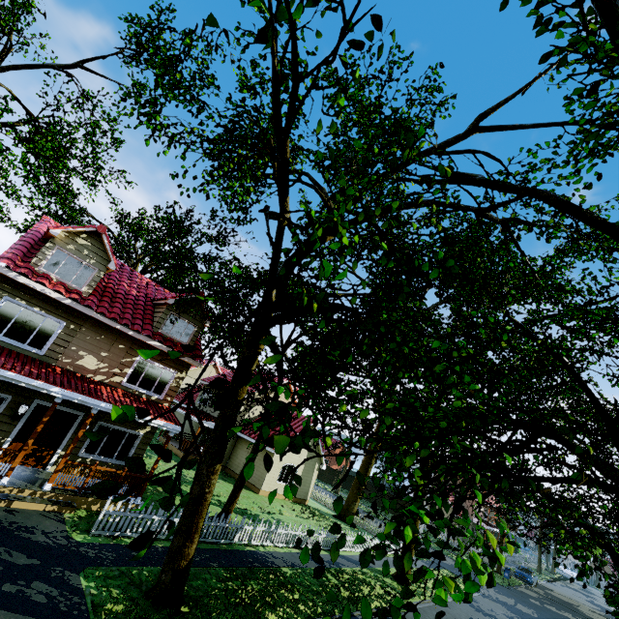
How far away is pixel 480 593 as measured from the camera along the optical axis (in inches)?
885

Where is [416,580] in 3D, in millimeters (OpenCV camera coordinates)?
(967, 2455, 2801)

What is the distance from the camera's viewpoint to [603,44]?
693 cm

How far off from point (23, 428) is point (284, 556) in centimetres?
1204

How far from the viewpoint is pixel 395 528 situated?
3.33 metres

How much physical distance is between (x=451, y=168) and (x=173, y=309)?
14100mm

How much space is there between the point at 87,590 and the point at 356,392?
828 cm

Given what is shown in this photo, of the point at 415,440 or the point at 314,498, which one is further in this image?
the point at 314,498

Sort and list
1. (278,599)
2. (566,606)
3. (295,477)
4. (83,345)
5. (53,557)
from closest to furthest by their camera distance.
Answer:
(295,477), (53,557), (278,599), (83,345), (566,606)

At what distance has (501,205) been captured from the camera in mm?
7301

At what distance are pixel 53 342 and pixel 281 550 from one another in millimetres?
13668

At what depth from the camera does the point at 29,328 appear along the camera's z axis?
11.4m

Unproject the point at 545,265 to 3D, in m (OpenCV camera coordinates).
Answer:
(10.64, -1.99, 13.98)

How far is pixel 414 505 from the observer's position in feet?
11.2

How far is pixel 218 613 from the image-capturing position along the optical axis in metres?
8.74

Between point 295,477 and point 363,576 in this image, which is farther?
point 363,576

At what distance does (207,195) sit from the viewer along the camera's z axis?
9961 mm

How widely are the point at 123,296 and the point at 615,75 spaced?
16601 mm

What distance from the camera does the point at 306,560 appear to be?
294 centimetres

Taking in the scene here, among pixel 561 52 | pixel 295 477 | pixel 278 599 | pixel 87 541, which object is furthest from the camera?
pixel 278 599

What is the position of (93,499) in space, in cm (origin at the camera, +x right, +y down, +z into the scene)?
(-775, 682, 1110)

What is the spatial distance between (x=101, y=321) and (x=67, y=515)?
271 inches

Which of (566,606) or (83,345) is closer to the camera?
(83,345)
